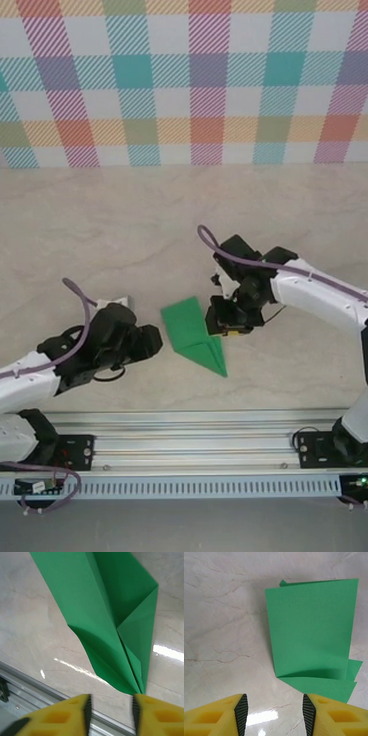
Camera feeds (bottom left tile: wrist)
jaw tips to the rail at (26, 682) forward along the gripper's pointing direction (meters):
0.16
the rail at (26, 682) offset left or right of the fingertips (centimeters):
left by 16
